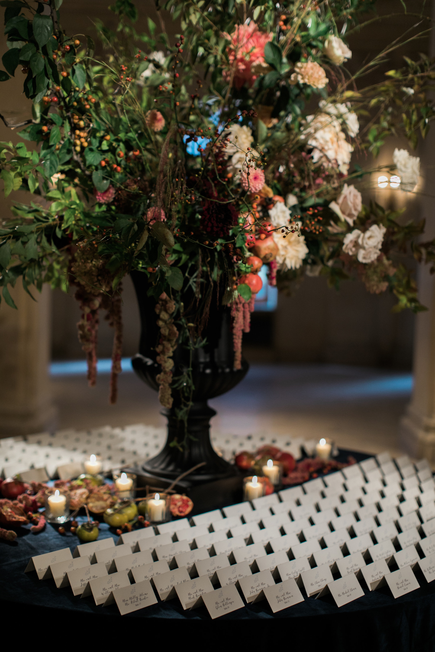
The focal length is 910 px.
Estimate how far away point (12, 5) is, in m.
1.674
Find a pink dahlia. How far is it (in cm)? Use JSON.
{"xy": [246, 53], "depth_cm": 210.7}
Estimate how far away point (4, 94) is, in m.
2.055
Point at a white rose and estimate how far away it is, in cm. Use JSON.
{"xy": [347, 204], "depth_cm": 215.8}
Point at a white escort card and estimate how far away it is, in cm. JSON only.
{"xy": [106, 586], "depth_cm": 169.4}
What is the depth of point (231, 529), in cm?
194.7
